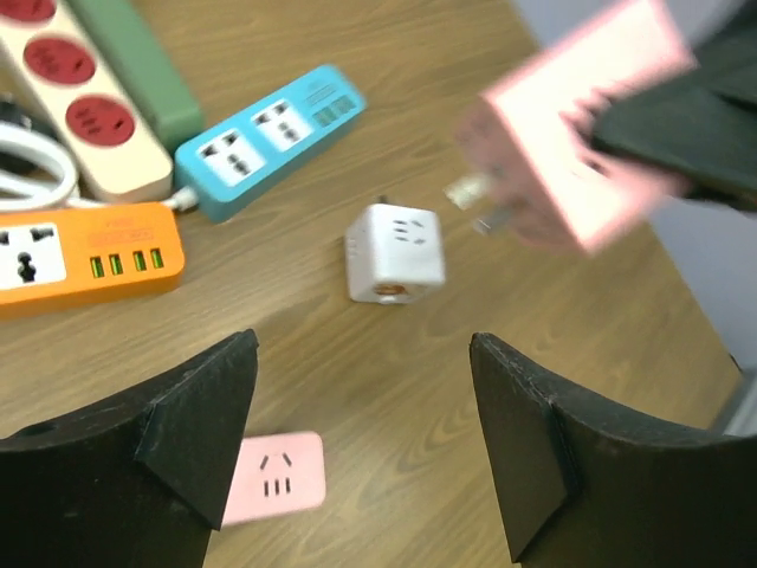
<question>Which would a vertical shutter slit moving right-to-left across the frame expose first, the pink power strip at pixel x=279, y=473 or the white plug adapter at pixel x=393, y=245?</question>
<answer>The white plug adapter.</answer>
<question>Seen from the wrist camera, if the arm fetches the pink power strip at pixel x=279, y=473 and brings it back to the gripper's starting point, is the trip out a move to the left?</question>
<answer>Yes.</answer>
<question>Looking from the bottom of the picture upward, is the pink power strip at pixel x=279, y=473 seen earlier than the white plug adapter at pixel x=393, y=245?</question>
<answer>Yes.</answer>
